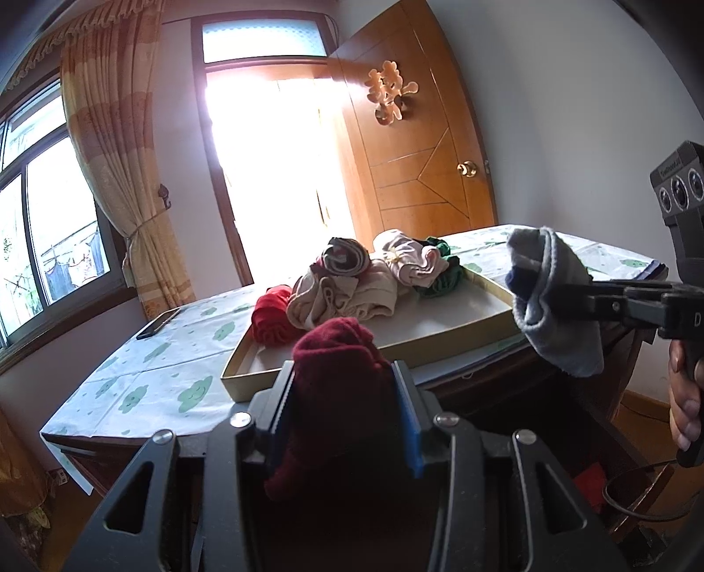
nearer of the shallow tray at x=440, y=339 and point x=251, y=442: point x=251, y=442
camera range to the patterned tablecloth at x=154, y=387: 0.305m
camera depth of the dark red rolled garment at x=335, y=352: 0.103m
